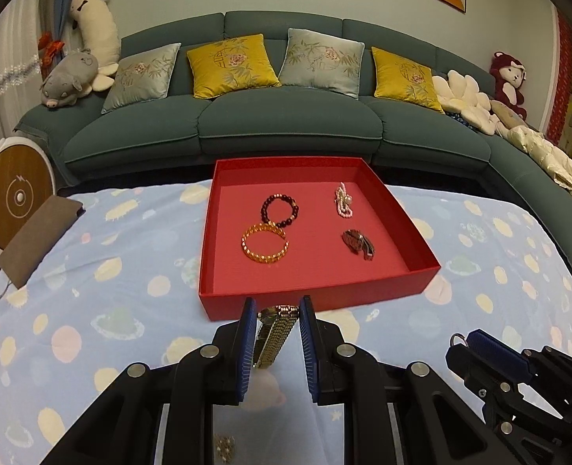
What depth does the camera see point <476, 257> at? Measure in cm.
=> Close to 29.8 cm.
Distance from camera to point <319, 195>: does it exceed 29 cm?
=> yep
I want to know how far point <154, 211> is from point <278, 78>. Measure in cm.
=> Estimated: 107.8 cm.
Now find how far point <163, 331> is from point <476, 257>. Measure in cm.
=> Looks like 43.8 cm.
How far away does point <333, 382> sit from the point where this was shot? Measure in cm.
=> Estimated at 6.7 cm.
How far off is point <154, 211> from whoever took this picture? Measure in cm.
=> Close to 33.3 cm.
